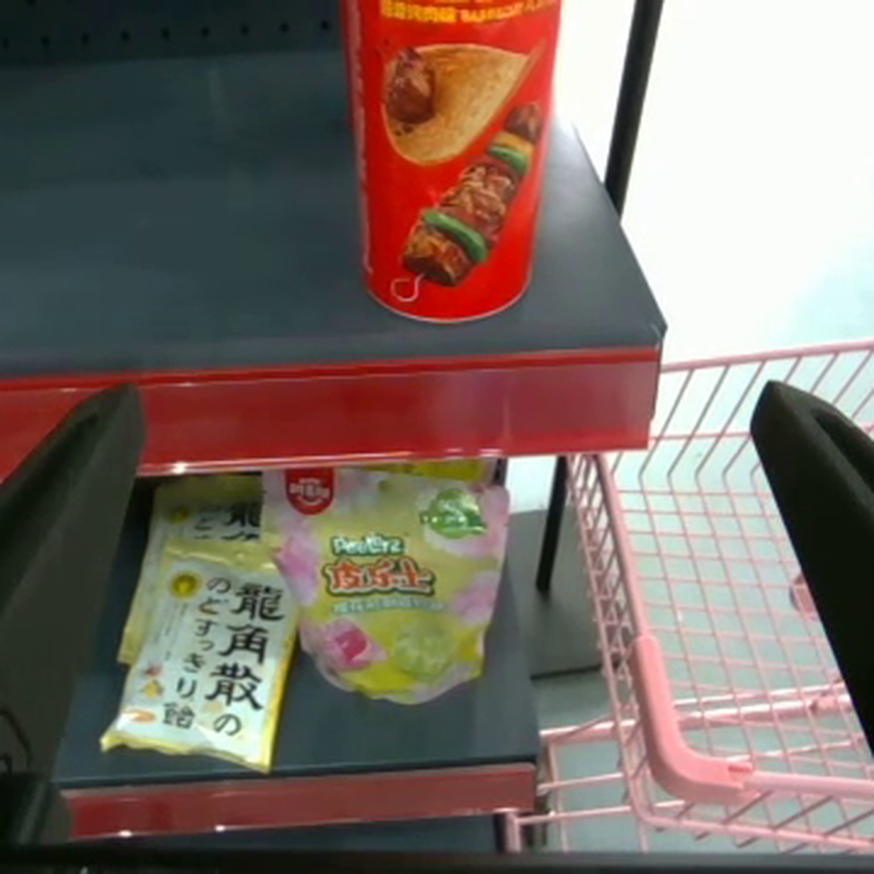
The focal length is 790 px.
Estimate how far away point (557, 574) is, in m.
1.276
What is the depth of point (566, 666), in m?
1.188
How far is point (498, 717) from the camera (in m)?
0.658
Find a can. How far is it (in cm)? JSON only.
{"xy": [447, 57], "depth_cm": 22.6}
